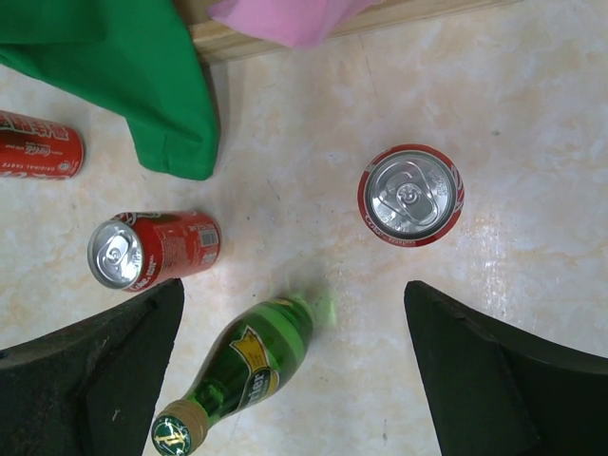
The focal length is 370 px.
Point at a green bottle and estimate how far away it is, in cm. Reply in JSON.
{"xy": [258, 351], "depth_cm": 26.3}
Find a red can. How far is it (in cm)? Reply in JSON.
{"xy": [41, 149], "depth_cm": 37.4}
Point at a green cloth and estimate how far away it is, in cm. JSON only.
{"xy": [123, 56], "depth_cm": 31.8}
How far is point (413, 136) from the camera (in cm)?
32.6
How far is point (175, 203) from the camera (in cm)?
39.9
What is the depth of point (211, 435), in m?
0.408
